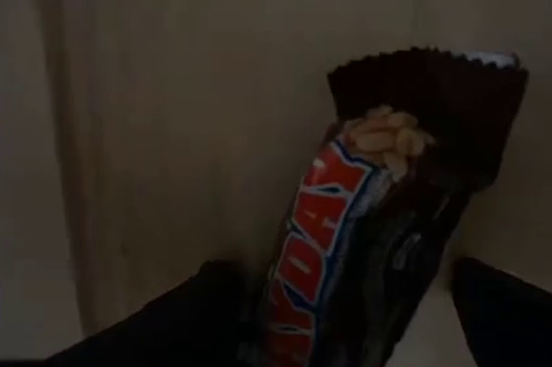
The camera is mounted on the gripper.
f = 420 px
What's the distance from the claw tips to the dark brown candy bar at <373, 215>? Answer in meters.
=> 0.034 meters
